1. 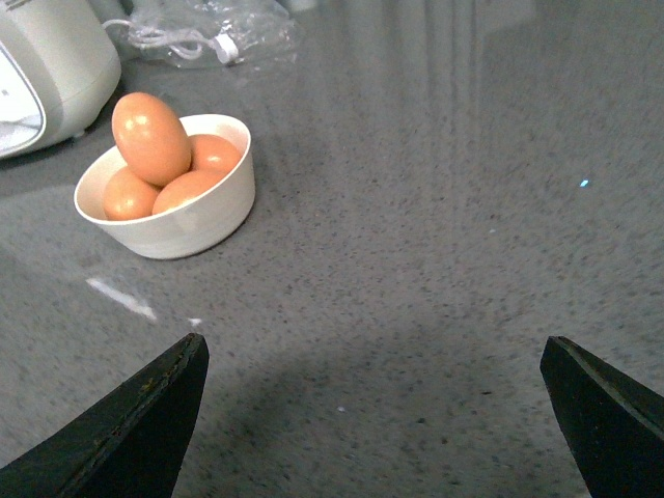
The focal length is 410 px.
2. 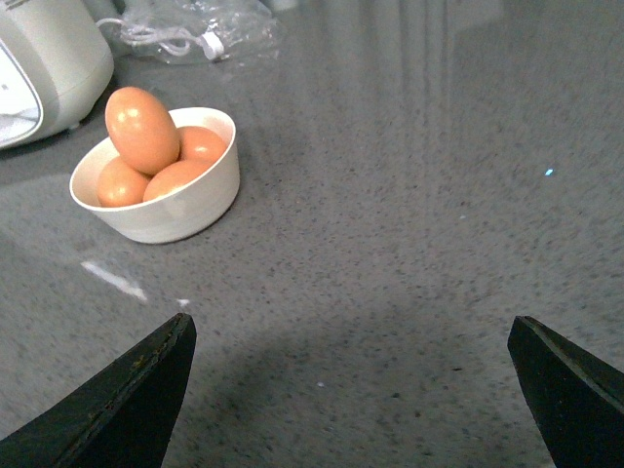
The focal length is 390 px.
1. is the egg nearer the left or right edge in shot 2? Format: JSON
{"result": "left"}
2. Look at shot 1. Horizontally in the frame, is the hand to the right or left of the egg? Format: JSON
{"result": "right"}
